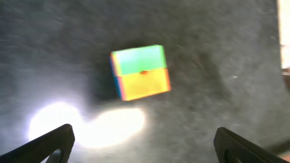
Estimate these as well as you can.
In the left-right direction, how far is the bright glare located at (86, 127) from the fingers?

Left by 3 inches

